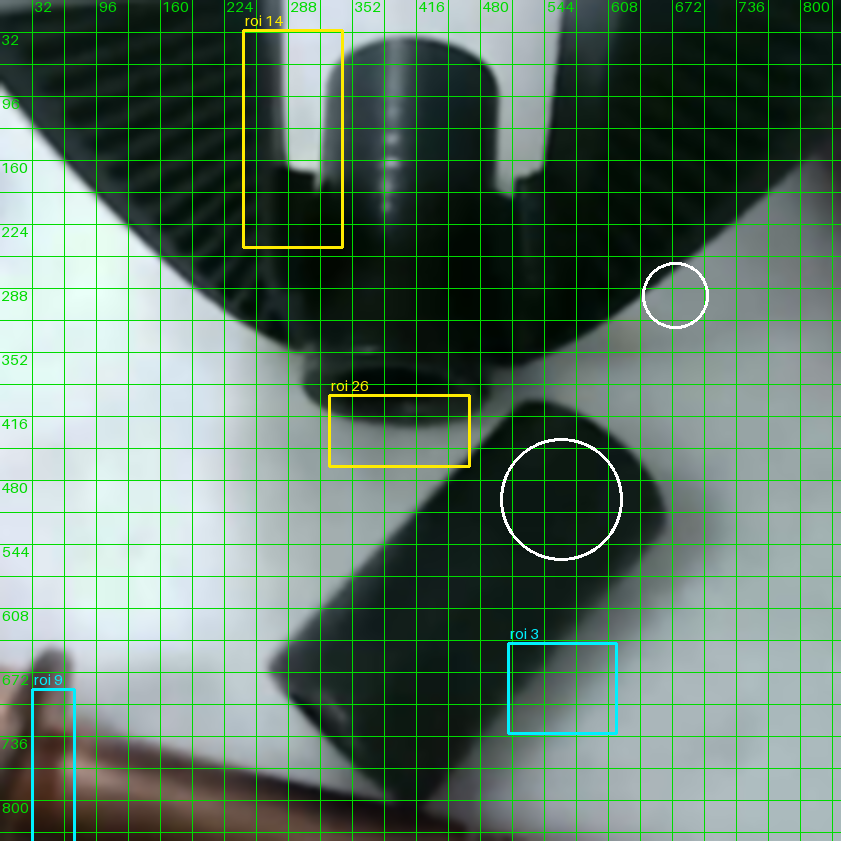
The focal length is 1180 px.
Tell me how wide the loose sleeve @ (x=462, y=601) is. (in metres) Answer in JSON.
{"estimate_m": 0.017}
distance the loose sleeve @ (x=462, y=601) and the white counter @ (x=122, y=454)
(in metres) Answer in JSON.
{"estimate_m": 0.035}
